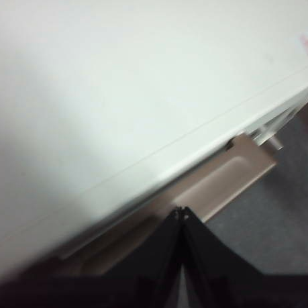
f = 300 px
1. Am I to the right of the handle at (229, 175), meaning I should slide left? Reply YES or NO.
NO
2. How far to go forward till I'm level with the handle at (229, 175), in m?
Around 0.043 meters to go.
